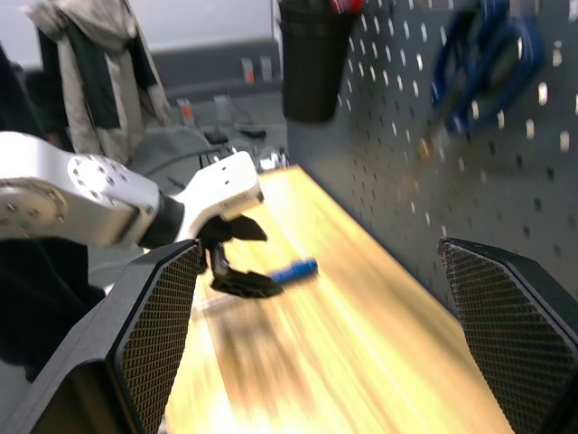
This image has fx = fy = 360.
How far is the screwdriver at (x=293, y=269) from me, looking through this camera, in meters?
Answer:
0.419
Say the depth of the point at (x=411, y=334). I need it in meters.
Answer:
0.348
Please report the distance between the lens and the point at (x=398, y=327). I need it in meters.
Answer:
0.355
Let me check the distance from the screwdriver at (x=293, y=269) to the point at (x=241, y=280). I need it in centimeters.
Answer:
10.1
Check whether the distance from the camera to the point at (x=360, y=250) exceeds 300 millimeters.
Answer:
Yes
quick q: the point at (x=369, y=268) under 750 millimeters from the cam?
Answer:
Yes
